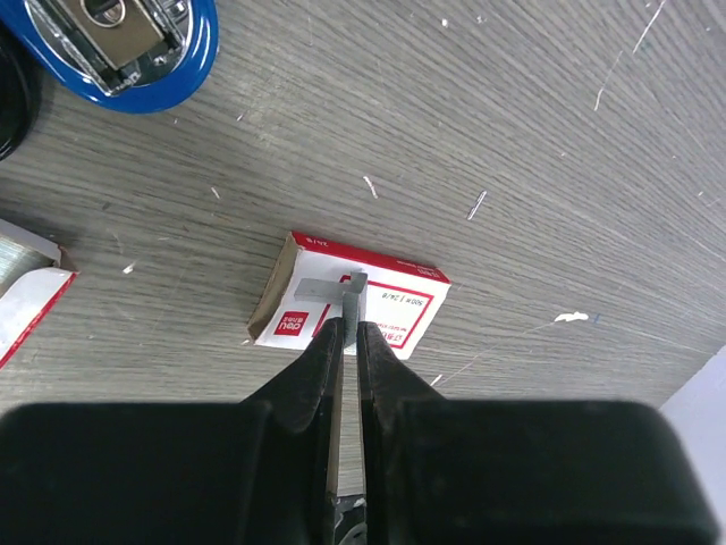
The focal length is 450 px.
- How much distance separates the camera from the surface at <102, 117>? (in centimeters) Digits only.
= 10.2
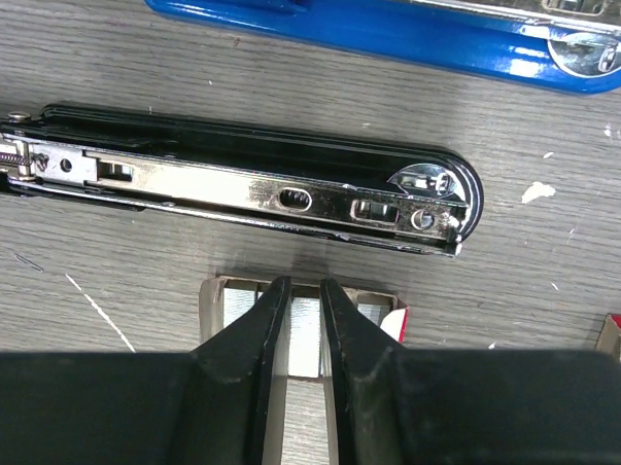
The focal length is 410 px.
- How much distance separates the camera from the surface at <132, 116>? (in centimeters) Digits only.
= 13.5
